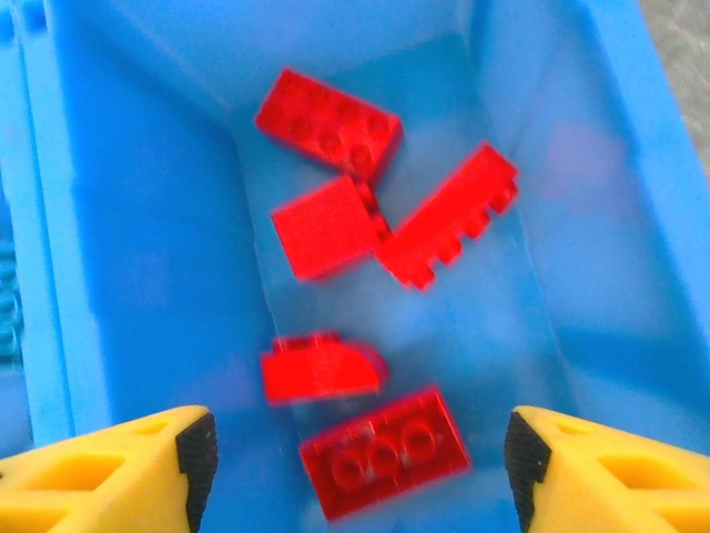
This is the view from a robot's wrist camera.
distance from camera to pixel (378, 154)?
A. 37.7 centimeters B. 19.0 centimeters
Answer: B.
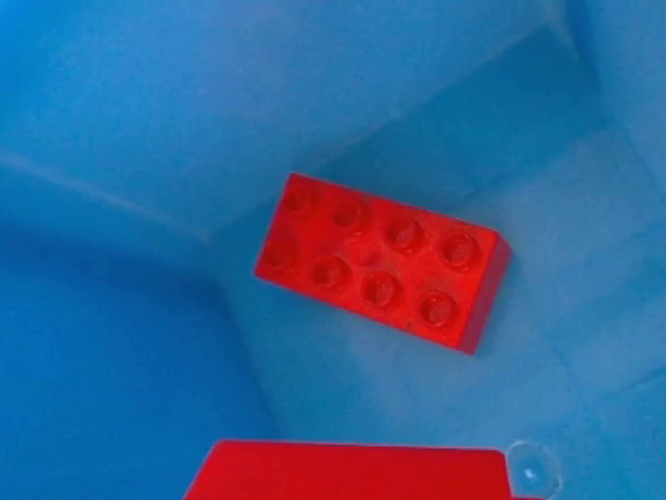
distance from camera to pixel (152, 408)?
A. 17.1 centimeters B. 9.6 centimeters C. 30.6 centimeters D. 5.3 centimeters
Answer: A.
